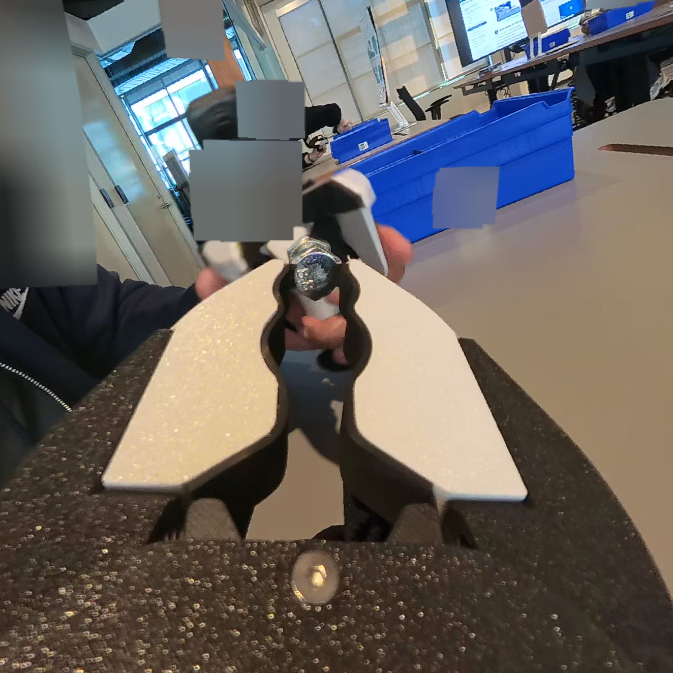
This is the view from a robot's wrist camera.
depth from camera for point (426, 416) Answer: 8.0cm from the camera.
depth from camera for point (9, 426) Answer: 27.6cm from the camera.
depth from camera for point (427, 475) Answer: 7.0cm from the camera.
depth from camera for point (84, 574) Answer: 5.5cm from the camera.
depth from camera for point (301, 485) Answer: 24.9cm from the camera.
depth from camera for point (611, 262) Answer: 32.0cm from the camera.
